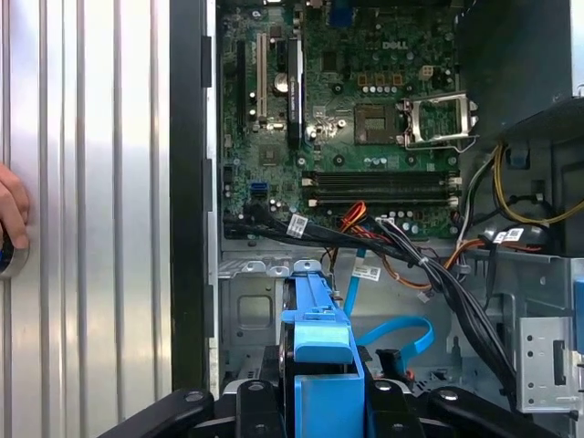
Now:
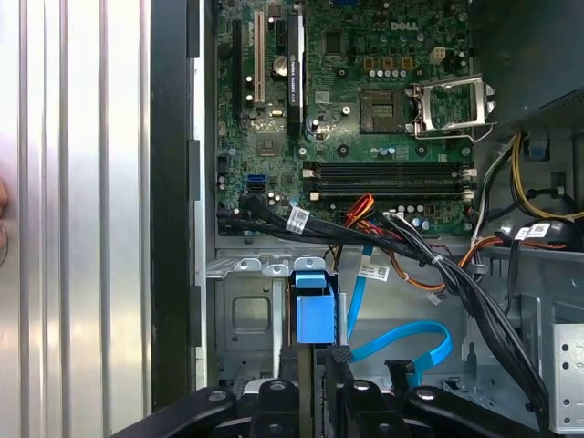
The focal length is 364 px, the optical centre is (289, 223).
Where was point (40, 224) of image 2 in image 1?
[59, 228]
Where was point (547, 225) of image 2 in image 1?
[521, 230]
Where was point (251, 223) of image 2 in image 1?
[255, 228]
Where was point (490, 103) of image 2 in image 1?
[473, 118]
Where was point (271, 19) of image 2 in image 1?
[272, 40]
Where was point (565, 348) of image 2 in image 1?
[530, 338]
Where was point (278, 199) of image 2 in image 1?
[279, 205]
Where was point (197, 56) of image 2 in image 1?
[210, 85]
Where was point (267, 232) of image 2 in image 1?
[269, 236]
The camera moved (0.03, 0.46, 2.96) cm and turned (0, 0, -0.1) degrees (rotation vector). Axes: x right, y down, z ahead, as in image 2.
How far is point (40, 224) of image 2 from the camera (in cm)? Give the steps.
Same point in image 1: (59, 228)
Lens distortion: small
Corrected for the turn = (59, 228) rotated by (0, 0, 0.1) degrees = (59, 228)
Parallax in x = 59 - 40 = 19 px
Pixels from centre = 59 - 289 = -230 px
Depth = (focal length * move right - pixels from centre * move ahead) / parallax = (364 * 0.03 - (-230) * 2.96) / 19 = (10.92 - (-680.8)) / 19 = 691.72 / 19 = 36.4 cm
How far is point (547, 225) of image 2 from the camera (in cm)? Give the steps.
Same point in image 1: (521, 230)
Lens distortion: small
Corrected for the turn = (521, 230) rotated by (0, 0, 0.1) degrees = (521, 230)
Parallax in x = 521 - 547 = -26 px
Pixels from centre = 521 - 289 = 232 px
Depth = (focal length * move right - pixels from centre * move ahead) / parallax = (364 * 0.03 - 232 * 2.96) / (-26) = (10.92 - 686.72) / (-26) = -675.8 / (-26) = 26.0 cm
